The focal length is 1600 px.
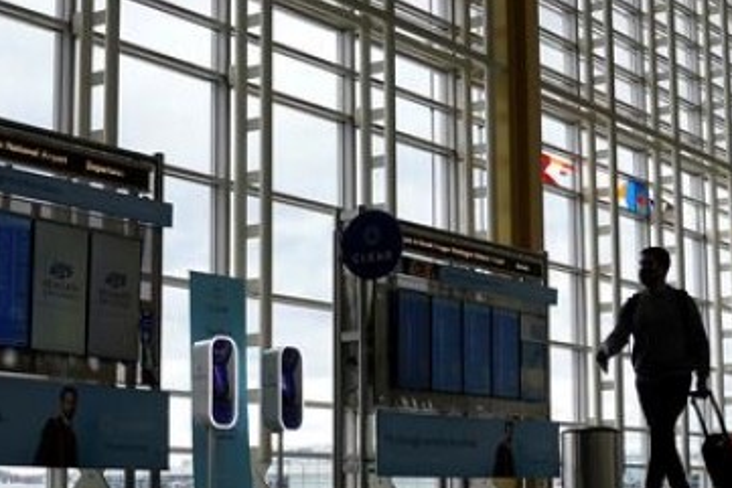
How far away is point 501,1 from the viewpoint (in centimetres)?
2438

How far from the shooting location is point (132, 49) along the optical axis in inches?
734

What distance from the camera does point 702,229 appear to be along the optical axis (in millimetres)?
30434

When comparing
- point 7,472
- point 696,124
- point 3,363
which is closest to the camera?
point 3,363

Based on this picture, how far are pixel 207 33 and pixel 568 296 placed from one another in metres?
8.88

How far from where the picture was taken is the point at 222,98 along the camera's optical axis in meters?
19.9

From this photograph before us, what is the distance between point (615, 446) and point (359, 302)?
25.7ft

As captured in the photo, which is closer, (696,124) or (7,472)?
(7,472)

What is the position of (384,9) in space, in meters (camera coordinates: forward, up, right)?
(22.47, 3.28, 0.26)

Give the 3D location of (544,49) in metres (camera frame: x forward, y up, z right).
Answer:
(26.30, 3.20, 2.94)

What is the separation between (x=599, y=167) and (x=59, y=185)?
49.7 ft

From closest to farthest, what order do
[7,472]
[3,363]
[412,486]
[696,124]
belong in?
1. [3,363]
2. [7,472]
3. [412,486]
4. [696,124]

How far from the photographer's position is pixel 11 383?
12597 mm

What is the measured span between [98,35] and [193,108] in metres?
1.92

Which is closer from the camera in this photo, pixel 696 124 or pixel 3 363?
pixel 3 363

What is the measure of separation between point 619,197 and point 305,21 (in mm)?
8046

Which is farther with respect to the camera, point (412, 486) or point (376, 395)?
point (412, 486)

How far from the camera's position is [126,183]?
14184 millimetres

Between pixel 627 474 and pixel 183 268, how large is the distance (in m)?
13.7

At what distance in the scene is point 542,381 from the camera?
2018 centimetres

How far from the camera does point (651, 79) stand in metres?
28.6

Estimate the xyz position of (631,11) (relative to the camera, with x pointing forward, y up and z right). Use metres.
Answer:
(28.54, 4.18, 4.76)

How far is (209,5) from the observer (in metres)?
20.0
